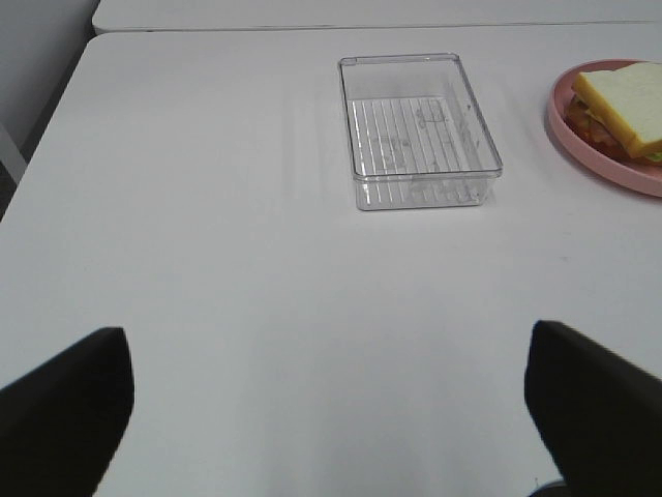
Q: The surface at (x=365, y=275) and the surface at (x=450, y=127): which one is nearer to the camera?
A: The surface at (x=365, y=275)
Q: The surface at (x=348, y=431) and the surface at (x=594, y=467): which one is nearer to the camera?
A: The surface at (x=594, y=467)
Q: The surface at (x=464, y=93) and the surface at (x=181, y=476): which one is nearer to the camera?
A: The surface at (x=181, y=476)
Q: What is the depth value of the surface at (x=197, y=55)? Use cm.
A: 65.1 cm
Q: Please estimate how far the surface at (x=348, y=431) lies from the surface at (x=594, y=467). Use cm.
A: 27.2 cm
